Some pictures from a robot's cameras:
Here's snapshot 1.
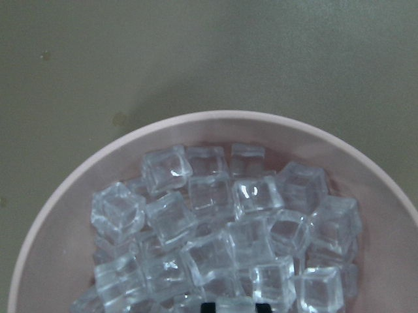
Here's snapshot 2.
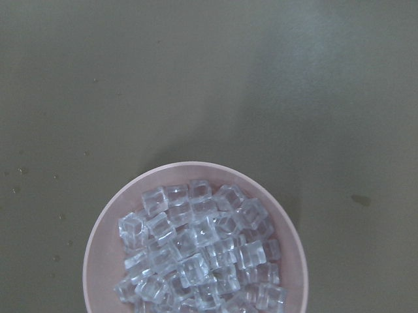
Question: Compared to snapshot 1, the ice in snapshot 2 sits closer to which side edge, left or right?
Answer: left

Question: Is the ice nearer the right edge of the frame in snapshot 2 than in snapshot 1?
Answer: no

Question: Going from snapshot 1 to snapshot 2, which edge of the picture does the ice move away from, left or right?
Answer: right

